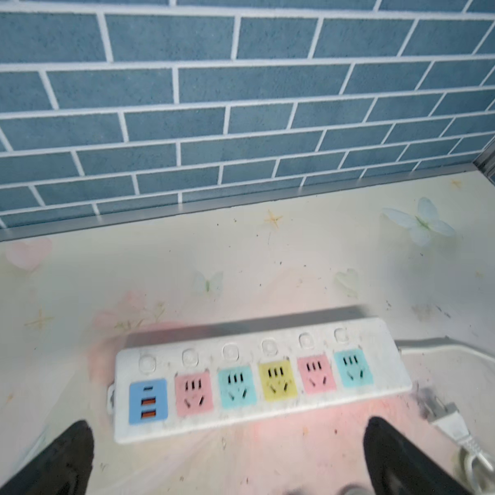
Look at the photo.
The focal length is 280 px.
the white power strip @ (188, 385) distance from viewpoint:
0.267 m
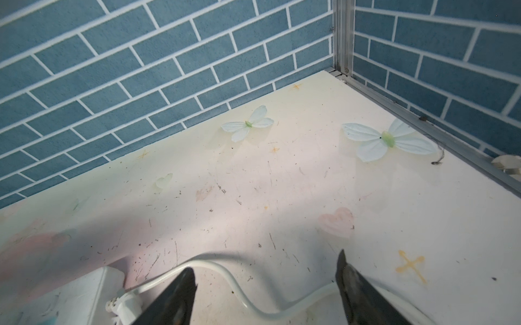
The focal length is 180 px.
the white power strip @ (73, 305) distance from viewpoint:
0.193 m
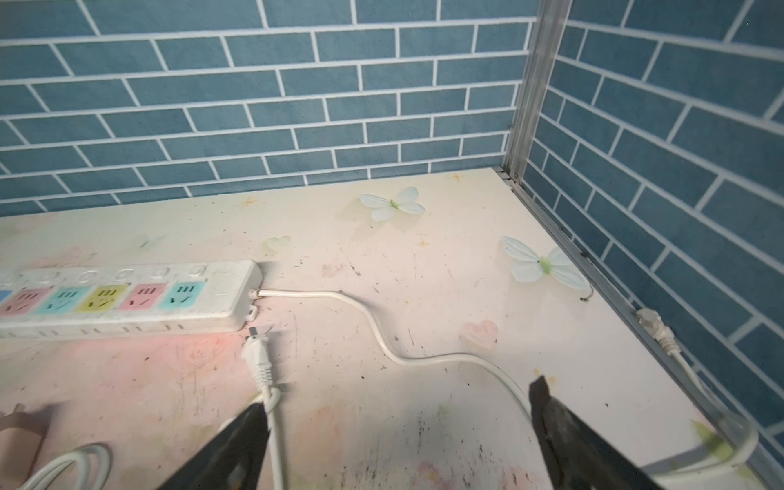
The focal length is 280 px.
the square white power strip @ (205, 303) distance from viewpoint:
0.285 m
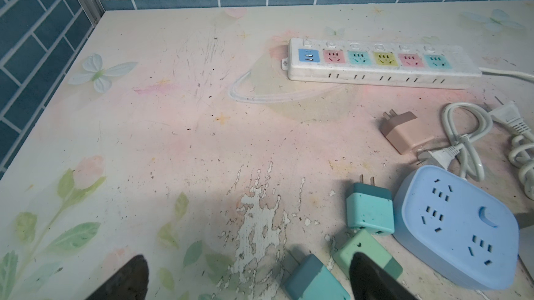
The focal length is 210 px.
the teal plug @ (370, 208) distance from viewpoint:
0.218 m
